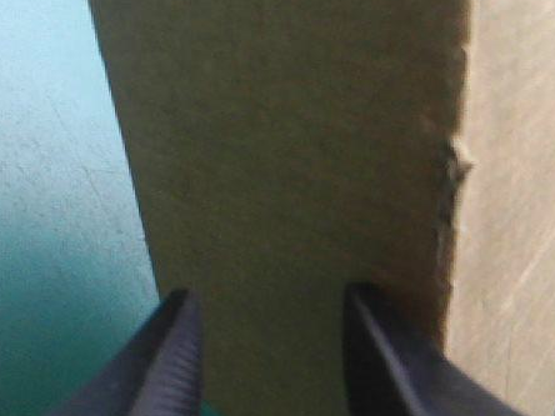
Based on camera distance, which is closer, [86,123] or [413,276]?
[413,276]

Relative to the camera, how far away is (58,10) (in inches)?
18.00

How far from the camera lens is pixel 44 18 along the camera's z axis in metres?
0.445

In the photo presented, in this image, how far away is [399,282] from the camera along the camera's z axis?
122 millimetres

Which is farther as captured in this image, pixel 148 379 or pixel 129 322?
pixel 129 322

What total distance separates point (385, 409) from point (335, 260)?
43 millimetres

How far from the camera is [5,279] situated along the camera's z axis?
0.352 metres

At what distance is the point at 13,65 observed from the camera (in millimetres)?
410

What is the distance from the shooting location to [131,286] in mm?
408

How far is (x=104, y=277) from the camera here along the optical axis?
39.7 cm

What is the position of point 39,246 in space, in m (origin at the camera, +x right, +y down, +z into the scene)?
(-0.143, 0.023, 0.374)

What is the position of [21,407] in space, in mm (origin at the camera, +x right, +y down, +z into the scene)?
(-134, 105, 333)

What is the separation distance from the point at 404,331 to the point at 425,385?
16 mm

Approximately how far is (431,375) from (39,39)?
42.2 centimetres

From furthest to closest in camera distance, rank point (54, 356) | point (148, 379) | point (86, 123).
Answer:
point (86, 123), point (54, 356), point (148, 379)

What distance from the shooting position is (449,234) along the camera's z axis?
11.1 centimetres
